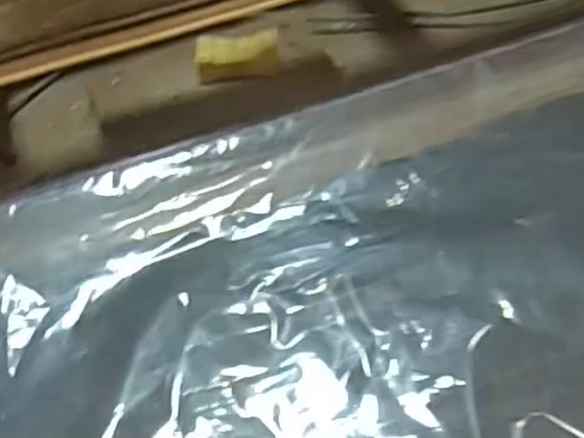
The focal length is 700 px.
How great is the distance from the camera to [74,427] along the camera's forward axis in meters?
0.319

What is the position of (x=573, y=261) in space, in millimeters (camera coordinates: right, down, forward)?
(139, 21, 355)

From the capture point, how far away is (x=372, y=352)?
0.337 metres

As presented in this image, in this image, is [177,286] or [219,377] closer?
[219,377]

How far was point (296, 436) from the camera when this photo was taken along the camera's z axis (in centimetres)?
31.7

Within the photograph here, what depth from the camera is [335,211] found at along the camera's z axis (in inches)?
15.11

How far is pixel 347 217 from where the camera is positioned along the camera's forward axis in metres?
0.382

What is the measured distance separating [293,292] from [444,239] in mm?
83

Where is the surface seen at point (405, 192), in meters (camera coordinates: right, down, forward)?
(0.061, -0.015, 0.384)

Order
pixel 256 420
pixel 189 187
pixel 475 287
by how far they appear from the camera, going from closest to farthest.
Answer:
pixel 256 420 < pixel 475 287 < pixel 189 187

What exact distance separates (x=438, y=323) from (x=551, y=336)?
0.051 meters

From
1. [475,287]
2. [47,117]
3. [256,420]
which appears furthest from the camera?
[47,117]

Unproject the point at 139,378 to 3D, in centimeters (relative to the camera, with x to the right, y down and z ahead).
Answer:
(-7.3, 7.7, 33.5)

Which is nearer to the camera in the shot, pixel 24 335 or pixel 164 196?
pixel 24 335

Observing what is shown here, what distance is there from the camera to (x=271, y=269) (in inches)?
14.47

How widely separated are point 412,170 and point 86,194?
0.180 metres

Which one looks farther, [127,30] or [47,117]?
[47,117]

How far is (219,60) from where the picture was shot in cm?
42.3

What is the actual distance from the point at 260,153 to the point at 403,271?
0.105 metres

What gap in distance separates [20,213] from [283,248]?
0.142 m

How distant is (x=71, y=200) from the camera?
37.8cm

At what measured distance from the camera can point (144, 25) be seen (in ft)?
1.095

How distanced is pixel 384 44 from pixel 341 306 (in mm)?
201
